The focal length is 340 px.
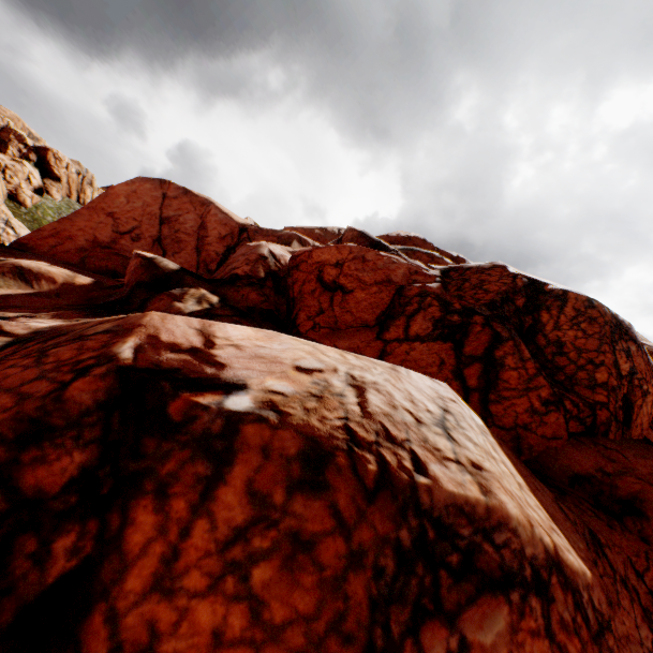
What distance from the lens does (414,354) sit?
13.2m

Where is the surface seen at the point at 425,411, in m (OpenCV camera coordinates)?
(1.77, 1.52, 6.15)

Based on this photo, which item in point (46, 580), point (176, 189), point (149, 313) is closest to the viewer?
point (46, 580)

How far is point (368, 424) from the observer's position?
4779mm

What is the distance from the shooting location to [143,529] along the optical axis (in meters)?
3.77

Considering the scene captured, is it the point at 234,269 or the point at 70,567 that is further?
the point at 234,269

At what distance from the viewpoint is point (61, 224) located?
1004 inches

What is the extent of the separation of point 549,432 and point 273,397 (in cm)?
1202

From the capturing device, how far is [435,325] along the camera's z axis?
13.4m

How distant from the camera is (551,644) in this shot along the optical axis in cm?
446

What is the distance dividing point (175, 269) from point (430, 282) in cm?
1211

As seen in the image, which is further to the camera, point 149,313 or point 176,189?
point 176,189

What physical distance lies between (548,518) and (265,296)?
13.8 meters

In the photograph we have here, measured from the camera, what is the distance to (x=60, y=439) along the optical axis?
3.97 meters

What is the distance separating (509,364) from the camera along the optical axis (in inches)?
495

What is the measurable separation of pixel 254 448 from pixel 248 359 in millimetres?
1992

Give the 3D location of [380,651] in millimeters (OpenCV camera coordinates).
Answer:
(514, 3115, 3278)

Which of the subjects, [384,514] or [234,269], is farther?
[234,269]

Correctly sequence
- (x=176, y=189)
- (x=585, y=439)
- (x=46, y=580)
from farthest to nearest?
(x=176, y=189) → (x=585, y=439) → (x=46, y=580)

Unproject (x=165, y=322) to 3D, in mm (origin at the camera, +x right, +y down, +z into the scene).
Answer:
(-2757, -72, 5862)

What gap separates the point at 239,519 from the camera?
3.70 meters

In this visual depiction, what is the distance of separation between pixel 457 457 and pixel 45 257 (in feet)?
86.2

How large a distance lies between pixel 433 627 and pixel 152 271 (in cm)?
1656
